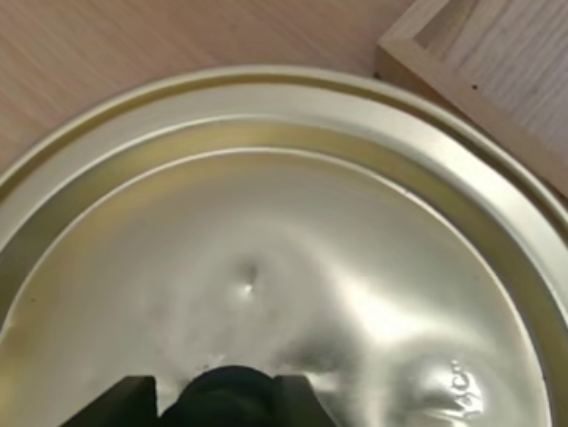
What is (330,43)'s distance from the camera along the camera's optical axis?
0.739 feet

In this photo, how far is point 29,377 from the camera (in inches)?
5.79

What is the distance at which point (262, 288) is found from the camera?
139 millimetres

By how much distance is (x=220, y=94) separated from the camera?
14.8cm

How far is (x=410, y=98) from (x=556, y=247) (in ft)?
0.151

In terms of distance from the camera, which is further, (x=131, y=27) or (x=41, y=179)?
(x=131, y=27)

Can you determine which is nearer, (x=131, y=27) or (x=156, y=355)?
(x=156, y=355)

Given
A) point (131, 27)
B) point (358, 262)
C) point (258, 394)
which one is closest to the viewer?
point (258, 394)

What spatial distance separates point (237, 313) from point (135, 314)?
25 mm

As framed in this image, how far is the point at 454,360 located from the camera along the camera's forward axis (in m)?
0.131

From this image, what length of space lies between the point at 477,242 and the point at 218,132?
0.215 feet

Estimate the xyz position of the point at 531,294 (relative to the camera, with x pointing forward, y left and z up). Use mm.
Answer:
(133, -54, -18)

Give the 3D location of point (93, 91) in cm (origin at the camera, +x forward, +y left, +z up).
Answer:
(23.5, 7.3, 4.6)

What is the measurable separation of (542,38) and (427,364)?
0.425 feet

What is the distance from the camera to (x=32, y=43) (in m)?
0.243

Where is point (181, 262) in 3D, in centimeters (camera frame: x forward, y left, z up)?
(14.4, 2.4, -1.2)

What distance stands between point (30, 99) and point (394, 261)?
0.168 metres

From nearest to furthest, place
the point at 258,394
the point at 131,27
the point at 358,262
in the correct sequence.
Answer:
1. the point at 258,394
2. the point at 358,262
3. the point at 131,27

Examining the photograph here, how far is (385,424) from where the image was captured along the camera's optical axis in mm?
128

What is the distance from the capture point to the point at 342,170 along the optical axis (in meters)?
0.146

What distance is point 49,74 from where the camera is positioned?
0.239 m

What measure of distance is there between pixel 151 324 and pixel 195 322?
11 mm
